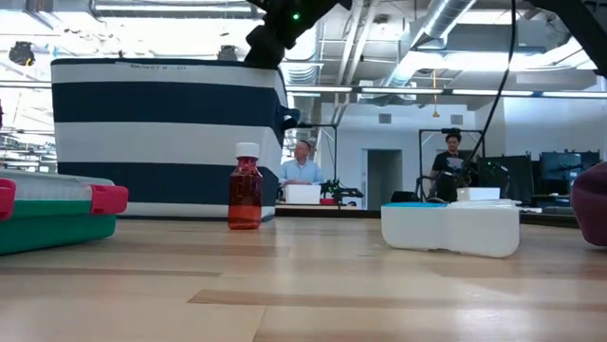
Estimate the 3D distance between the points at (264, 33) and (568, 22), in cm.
42.2
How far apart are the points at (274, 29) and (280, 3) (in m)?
0.042
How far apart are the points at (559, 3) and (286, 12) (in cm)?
37.9
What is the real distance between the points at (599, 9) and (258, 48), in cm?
44.8
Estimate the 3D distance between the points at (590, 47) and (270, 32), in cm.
44.0
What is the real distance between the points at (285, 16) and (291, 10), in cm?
1.4
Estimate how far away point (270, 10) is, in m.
0.493
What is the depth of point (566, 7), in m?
0.411
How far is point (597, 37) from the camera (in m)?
0.393
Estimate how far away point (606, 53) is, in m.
0.392
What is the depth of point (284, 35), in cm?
51.5
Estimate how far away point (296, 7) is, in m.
0.483
